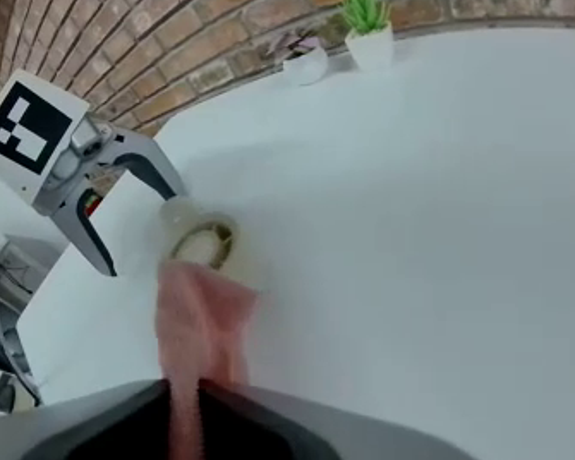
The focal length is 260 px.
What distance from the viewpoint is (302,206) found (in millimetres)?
213

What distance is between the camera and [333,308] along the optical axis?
0.15 metres

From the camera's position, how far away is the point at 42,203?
0.15m

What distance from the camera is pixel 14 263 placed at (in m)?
0.96

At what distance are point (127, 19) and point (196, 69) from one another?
0.18 m

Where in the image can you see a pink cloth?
(198,333)

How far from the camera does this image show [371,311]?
0.469ft

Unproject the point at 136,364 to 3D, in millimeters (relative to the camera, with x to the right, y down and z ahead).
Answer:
(-110, 106, 160)

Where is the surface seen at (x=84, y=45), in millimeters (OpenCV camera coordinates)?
(-448, -485, 435)

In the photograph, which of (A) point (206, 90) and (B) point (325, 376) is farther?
(A) point (206, 90)

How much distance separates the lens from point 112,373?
15.9 centimetres

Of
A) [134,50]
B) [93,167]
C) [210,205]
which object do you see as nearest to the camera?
[93,167]

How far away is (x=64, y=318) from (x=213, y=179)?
0.849 feet

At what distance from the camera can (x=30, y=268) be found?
104.7 centimetres

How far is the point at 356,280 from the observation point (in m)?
0.16

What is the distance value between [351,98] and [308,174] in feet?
0.41

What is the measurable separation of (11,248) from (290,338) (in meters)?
1.81

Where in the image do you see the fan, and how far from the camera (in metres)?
[201,236], 0.229 metres

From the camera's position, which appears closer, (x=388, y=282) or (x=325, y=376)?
(x=325, y=376)
